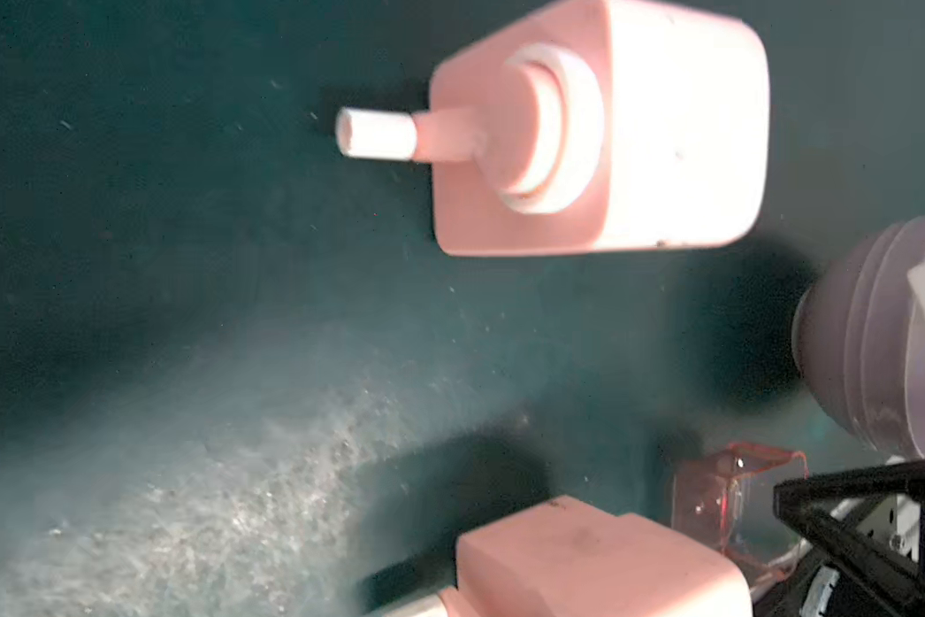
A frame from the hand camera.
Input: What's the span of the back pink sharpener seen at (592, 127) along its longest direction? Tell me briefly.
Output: The estimate for the length of the back pink sharpener seen at (592, 127) is 11.1 cm.
